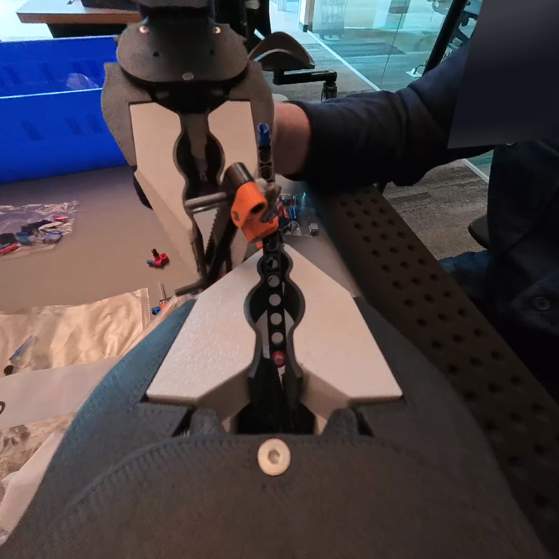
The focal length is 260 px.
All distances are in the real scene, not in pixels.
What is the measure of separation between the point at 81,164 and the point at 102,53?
21.5 cm

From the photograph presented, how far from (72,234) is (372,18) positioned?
4.659 m

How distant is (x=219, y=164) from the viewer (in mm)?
150

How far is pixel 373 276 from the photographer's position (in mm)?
271

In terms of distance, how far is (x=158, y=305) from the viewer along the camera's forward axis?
10.21 inches

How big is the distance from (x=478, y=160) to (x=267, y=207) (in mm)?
2398

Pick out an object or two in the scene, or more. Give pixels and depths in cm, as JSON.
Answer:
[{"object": "blue pin", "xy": [263, 132], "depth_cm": 11.7}, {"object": "small parts bag", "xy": [25, 230], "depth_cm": 30.3}, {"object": "black holed beam", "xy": [274, 300], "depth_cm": 10.9}, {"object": "orange connector", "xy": [251, 213], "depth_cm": 9.5}, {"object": "grey axle", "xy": [206, 203], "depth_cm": 11.0}, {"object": "blue bin", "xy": [32, 125], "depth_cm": 30.5}]

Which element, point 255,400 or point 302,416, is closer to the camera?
point 255,400

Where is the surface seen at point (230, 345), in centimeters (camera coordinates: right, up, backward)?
(-1.4, -1.9, -7.7)

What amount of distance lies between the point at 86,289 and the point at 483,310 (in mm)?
497

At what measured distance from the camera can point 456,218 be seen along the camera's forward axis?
146.2cm

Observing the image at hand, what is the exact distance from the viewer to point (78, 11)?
1038mm

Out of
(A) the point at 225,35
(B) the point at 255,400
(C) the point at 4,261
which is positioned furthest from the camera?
(C) the point at 4,261

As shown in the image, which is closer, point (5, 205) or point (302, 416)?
point (302, 416)

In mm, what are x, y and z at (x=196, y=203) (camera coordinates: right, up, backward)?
(-36, 33, -114)

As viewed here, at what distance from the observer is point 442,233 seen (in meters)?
1.381

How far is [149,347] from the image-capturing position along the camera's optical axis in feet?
0.249

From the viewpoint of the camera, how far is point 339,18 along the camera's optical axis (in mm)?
3238
